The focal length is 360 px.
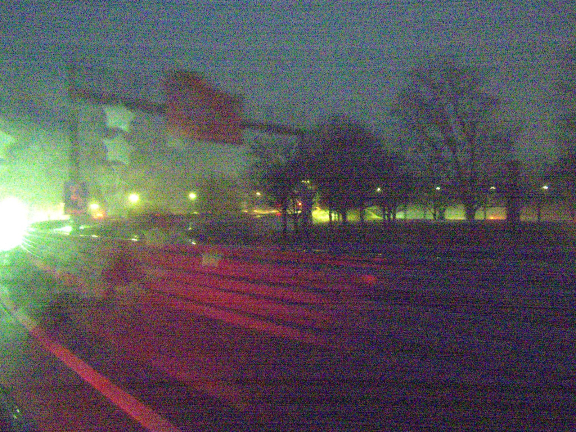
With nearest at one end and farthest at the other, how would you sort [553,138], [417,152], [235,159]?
[235,159] → [553,138] → [417,152]

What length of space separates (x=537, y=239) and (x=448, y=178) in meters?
10.1

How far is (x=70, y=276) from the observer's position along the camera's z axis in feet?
29.5

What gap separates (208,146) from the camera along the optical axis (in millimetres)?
16896

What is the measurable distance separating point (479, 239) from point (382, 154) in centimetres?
1856

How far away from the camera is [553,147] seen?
63.7ft

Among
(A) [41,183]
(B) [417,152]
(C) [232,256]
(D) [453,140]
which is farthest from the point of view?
(D) [453,140]

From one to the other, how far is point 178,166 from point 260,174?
2114 centimetres

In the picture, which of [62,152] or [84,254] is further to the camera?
[62,152]

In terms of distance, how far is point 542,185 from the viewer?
26.8 metres

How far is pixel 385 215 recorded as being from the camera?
2026 inches

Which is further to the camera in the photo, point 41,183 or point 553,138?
point 553,138

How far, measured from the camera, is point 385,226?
61713mm

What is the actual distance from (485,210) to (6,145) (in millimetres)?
27874

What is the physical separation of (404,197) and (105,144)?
22.4m

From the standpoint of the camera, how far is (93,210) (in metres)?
13.6

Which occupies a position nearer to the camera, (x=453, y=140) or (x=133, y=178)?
(x=133, y=178)

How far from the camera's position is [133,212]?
14.1 m

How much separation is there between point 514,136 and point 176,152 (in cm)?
2454

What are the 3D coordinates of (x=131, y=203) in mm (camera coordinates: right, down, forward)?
(-6225, -465, 14178)

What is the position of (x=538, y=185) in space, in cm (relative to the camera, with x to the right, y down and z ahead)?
(1849, -221, 2673)

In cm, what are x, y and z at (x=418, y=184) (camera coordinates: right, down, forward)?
(1334, -314, 3692)

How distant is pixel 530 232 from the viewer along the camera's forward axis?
4093cm
